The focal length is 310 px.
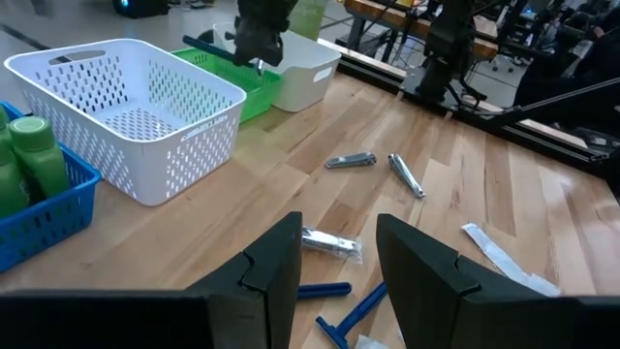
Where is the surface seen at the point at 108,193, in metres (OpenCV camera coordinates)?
(-0.200, 0.016, 0.307)

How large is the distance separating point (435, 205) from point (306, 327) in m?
0.25

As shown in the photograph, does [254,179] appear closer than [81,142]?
No

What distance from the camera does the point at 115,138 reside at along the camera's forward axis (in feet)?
0.82

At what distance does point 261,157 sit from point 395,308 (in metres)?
0.34

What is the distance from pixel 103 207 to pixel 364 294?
0.843 feet

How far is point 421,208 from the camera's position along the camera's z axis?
15.71 inches

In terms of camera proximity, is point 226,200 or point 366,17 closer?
point 226,200

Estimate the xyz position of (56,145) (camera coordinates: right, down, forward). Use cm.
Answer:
(-18.8, -2.3, 22.9)

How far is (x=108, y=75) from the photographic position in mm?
382

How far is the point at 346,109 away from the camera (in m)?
0.57

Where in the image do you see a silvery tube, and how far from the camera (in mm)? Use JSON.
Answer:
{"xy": [329, 243], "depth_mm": 313}

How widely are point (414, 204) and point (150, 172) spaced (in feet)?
1.00

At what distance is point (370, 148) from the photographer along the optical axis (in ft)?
1.59

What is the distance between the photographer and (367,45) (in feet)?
6.86

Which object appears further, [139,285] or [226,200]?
[226,200]

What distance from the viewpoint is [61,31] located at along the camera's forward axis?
2.48 m

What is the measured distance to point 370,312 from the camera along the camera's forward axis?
27.3 cm
